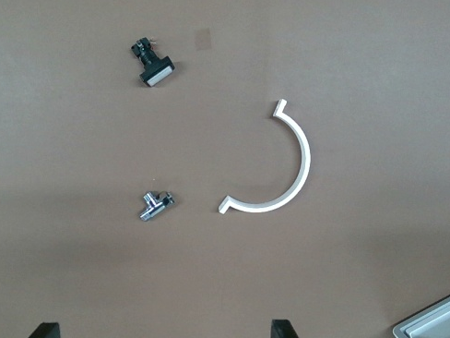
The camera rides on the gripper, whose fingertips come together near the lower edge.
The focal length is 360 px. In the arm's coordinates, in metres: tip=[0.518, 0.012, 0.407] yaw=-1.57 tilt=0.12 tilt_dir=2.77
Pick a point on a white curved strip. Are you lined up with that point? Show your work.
White curved strip: pixel (229, 201)
Going straight down, the gripper lands at: (195, 181)
Offset right in the image ≈ 0.053 m
Offset up in the image ≈ -0.030 m
Image right, in the arm's axes = (cos(yaw), sin(yaw)) = (cos(-1.57), sin(-1.57)) = (0.001, -1.000)
Image up, in the arm's axes = (-sin(yaw), cos(yaw)) = (1.000, 0.001)
Move = offset right × image right + offset up × image up = 0.053 × (0.001, -1.000) + (-0.030) × (1.000, 0.001) = (-0.030, -0.053) m
Goal = tip + move = (0.518, 0.012) + (-0.030, -0.053) = (0.488, -0.041) m
Length of the move = √((-0.030)² + (-0.053)²) = 0.061 m
Lined up (within 0.02 m)? 0.061 ≥ 0.02, so no
